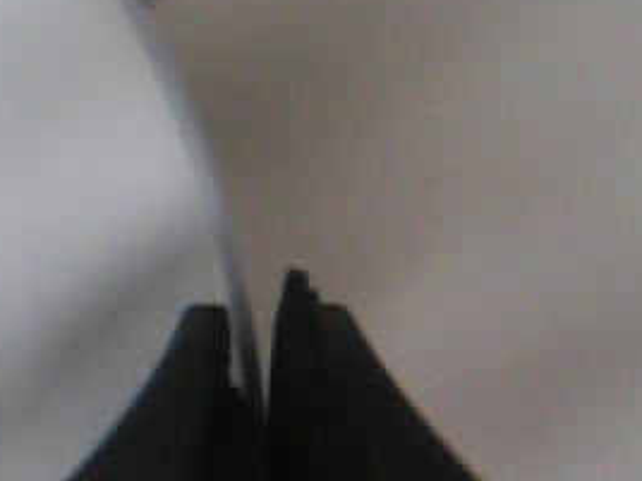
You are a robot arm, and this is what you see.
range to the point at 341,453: 9.2 cm
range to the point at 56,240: 15.5 cm
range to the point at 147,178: 15.1 cm
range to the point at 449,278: 25.9 cm
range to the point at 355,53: 26.2 cm
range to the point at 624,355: 25.4 cm
